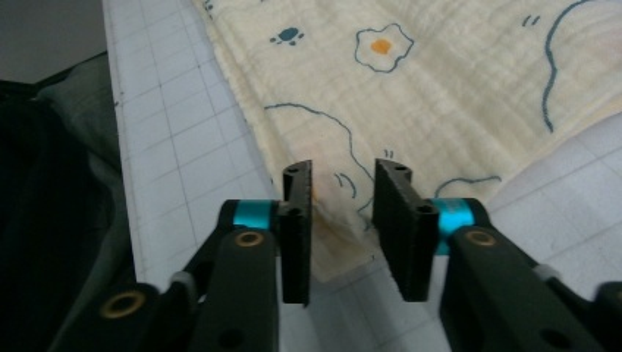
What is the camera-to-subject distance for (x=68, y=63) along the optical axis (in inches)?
50.79

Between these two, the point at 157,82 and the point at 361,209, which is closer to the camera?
the point at 361,209

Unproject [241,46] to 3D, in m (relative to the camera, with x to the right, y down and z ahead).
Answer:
(-0.037, -0.070, 0.172)

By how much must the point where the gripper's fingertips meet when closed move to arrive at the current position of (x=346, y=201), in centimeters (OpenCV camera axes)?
(0.4, 0.3, 0.4)

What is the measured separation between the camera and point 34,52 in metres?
1.382

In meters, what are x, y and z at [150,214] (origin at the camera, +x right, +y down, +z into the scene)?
(-0.067, 0.017, 0.134)

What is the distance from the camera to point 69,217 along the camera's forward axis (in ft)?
0.757

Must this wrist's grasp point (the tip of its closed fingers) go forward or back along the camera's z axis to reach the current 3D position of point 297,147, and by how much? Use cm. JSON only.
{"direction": "forward", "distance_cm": 2.1}

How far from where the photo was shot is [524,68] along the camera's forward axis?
128mm

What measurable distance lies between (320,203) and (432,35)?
9.5 centimetres

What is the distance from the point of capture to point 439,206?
7.7 cm

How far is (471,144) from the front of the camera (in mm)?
118

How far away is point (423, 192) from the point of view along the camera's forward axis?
11.3cm

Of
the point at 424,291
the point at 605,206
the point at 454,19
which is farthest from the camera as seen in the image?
the point at 454,19

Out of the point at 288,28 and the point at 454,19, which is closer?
the point at 454,19

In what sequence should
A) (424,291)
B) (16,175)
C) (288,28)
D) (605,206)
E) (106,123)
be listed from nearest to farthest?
(424,291), (605,206), (288,28), (16,175), (106,123)

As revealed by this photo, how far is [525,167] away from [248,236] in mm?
98

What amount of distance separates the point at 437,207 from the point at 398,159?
0.047 metres

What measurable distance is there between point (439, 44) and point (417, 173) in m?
0.067

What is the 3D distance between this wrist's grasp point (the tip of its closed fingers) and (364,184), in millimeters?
14

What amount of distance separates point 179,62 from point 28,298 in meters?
0.170

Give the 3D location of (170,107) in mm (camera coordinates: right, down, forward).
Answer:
(-71, -34, 161)

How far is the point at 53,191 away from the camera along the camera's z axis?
0.226 m

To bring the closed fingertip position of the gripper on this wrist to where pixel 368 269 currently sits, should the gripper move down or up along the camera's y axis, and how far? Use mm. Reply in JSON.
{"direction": "down", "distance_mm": 24}

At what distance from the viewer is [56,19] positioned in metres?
1.475

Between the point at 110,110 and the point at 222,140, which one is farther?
the point at 110,110

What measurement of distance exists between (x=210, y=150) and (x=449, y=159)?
99mm
